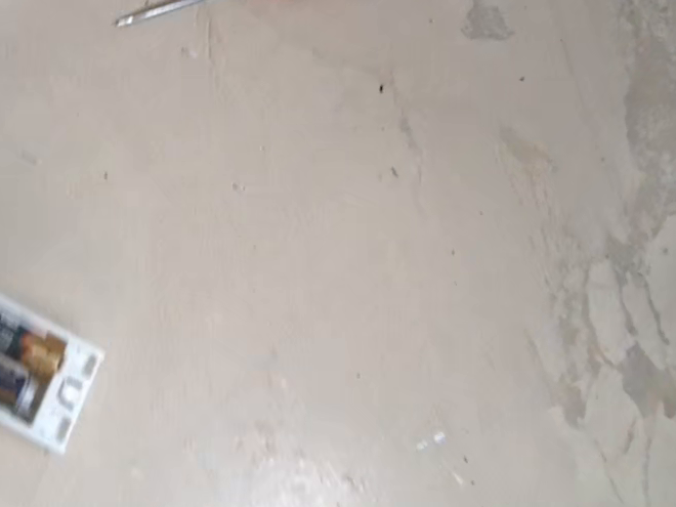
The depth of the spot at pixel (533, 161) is 0.36 m.
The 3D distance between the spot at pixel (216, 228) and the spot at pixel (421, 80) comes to 0.13 m.
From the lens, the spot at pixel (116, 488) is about 0.21 m away.
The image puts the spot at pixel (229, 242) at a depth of 0.25 m.
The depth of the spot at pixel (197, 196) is 0.25 m.
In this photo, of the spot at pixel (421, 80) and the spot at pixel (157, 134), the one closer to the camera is the spot at pixel (157, 134).
